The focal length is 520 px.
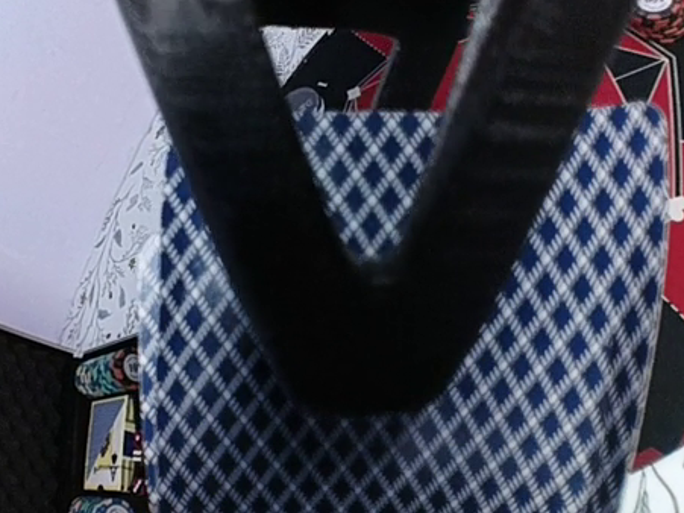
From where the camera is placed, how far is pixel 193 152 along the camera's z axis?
0.132ft

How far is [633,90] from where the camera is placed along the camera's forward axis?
11.66 inches

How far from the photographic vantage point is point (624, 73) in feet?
0.99

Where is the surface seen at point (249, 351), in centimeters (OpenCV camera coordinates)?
(-1.1, 1.2, 6.3)

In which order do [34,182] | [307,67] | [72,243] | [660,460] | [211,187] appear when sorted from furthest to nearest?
[72,243] → [34,182] → [307,67] → [660,460] → [211,187]

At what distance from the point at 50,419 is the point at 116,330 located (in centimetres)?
12.6

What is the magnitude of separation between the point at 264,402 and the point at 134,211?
0.59 m

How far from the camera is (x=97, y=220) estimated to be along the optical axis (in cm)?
63.5

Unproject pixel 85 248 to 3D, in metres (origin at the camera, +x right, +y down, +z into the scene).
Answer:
(-0.339, -0.008, 0.628)

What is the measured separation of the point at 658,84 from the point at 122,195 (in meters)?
0.61

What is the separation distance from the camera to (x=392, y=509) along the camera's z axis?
0.06 meters

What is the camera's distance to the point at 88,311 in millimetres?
586

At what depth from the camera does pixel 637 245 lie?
0.175ft

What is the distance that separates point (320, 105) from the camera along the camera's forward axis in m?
0.46

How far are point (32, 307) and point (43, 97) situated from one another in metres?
0.26

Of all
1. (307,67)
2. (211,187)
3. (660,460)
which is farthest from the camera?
(307,67)

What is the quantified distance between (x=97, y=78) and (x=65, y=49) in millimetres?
59

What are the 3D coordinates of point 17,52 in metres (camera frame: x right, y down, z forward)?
(-0.393, -0.239, 0.505)

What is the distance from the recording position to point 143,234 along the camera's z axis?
56.7 cm

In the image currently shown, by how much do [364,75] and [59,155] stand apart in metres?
0.40

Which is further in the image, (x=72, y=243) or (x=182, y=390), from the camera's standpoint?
(x=72, y=243)

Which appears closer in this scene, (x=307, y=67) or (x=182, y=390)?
(x=182, y=390)

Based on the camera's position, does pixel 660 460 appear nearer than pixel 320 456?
No
